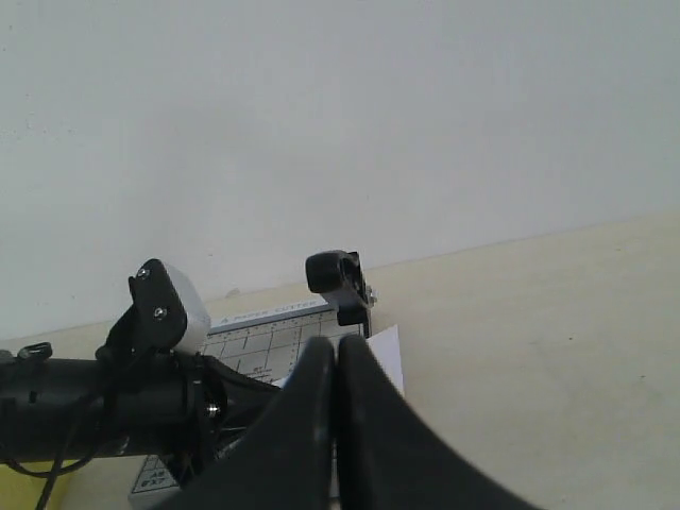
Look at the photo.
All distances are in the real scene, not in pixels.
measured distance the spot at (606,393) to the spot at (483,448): 109 mm
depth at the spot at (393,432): 78 mm
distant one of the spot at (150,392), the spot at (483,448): the spot at (483,448)
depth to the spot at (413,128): 629 mm
